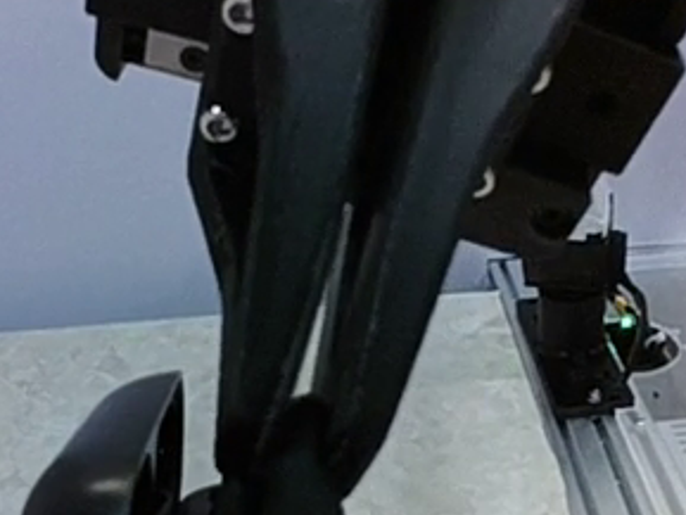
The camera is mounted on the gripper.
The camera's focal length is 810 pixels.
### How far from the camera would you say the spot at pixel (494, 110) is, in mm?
87 millimeters

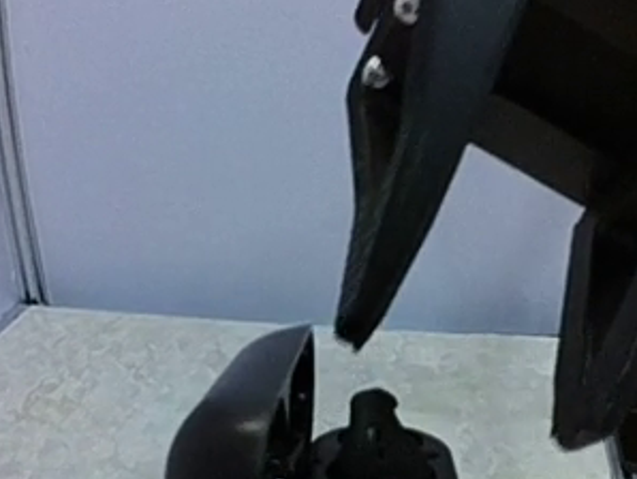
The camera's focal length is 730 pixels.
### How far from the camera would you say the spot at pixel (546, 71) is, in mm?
152 millimeters

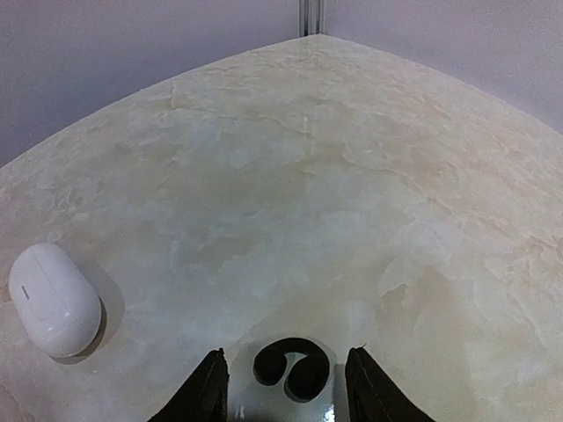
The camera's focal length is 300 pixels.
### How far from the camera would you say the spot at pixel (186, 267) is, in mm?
135 millimeters

